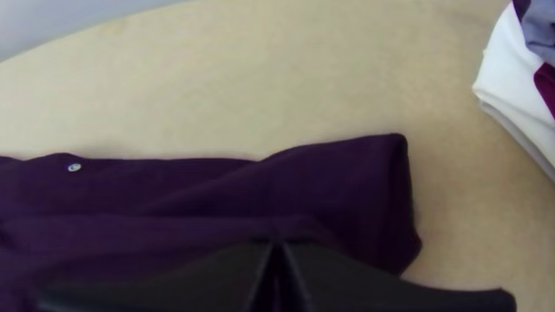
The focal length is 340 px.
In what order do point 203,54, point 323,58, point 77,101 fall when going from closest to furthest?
point 323,58, point 203,54, point 77,101

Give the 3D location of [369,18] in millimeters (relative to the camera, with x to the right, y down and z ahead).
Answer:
(63, -94, 210)

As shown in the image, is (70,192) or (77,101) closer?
(70,192)

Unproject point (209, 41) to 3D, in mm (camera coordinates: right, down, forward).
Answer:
(-51, -86, 242)

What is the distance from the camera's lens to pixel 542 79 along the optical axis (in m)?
0.116

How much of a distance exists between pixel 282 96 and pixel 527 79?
0.143 m

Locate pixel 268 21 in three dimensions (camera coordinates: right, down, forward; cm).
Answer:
(-0.7, -9.8, 23.2)

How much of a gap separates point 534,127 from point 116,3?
0.450m

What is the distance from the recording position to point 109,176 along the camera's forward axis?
216 mm

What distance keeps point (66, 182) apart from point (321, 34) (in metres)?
0.219

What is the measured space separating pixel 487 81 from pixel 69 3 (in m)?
0.481

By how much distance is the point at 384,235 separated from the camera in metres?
0.157

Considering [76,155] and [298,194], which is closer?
[298,194]

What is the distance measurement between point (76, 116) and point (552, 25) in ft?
1.094

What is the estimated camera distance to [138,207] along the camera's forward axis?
0.203m

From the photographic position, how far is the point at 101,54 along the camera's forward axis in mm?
279

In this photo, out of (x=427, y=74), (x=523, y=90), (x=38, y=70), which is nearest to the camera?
(x=523, y=90)

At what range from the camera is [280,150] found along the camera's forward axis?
198 mm

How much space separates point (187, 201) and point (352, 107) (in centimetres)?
11.1

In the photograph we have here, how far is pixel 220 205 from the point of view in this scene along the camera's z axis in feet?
0.609

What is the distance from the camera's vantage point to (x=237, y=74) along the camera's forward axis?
22.4 cm

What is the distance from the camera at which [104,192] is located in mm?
213

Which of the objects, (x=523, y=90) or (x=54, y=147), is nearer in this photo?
(x=523, y=90)
